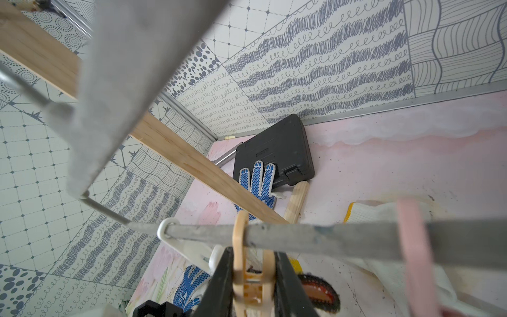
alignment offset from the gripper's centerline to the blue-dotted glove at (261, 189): 1 inch to the right, 7 inches down.
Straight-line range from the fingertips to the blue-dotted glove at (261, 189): 14 inches.
